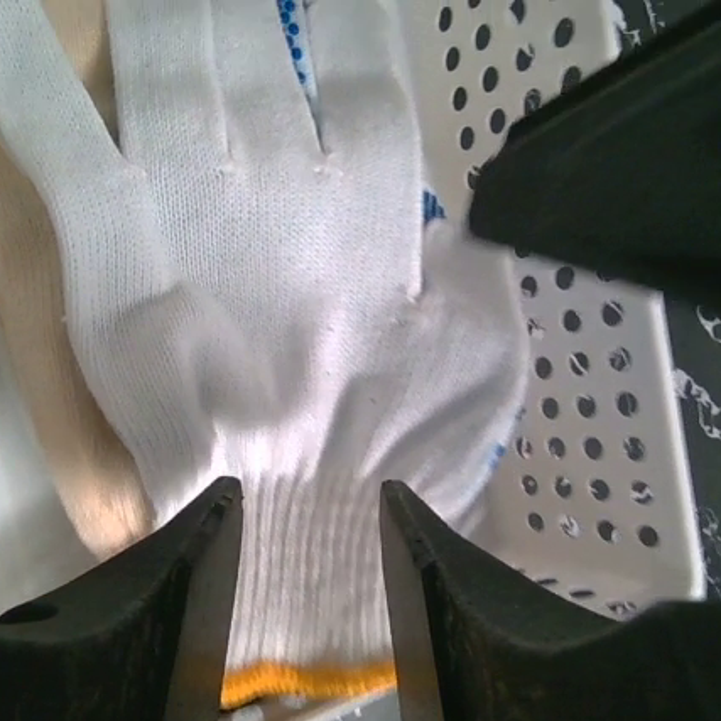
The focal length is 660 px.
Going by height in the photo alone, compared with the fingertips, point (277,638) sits lower.
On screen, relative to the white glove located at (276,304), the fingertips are lower.
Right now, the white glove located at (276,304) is 5.8 cm from the gripper tips.
